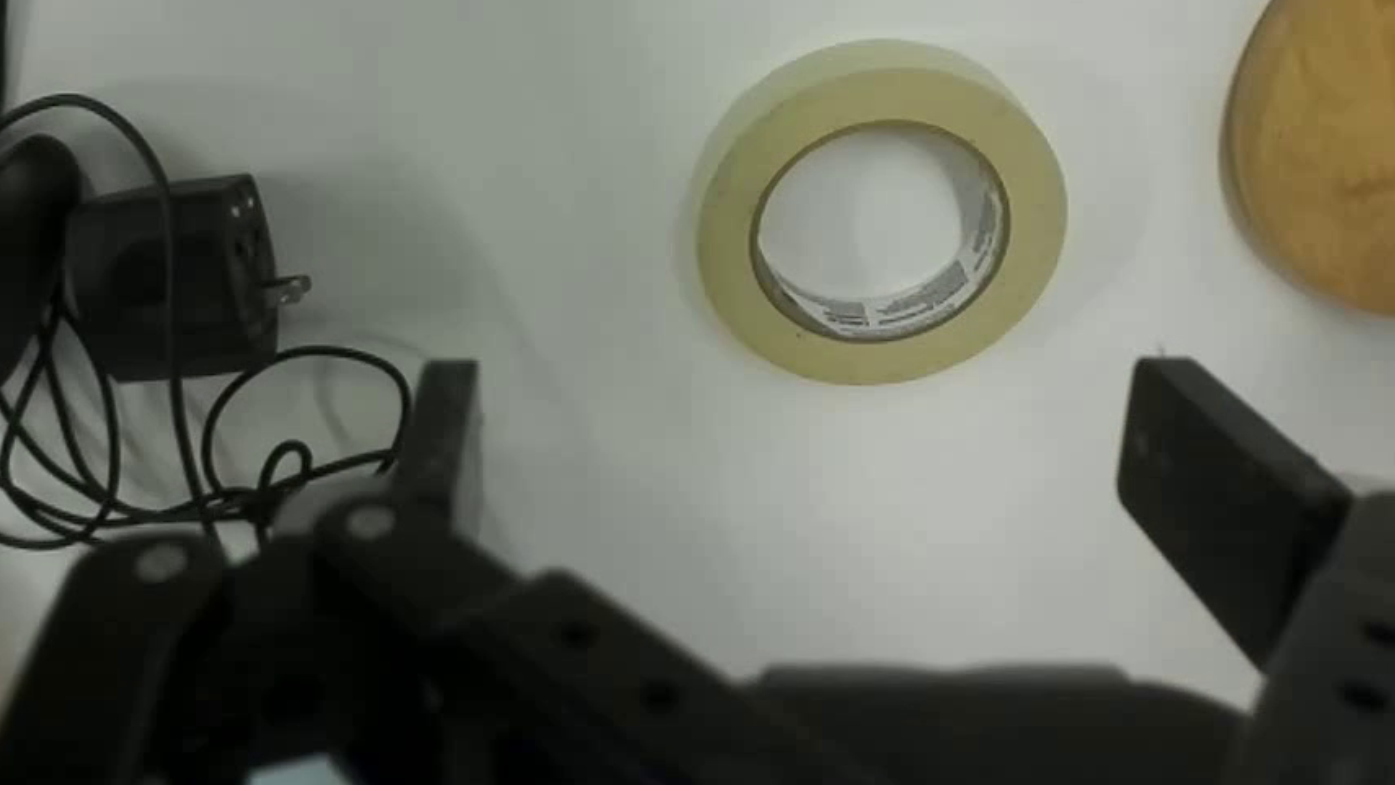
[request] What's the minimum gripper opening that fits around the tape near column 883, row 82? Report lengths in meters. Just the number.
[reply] 0.116
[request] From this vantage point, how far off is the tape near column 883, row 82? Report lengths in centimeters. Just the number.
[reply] 36.2
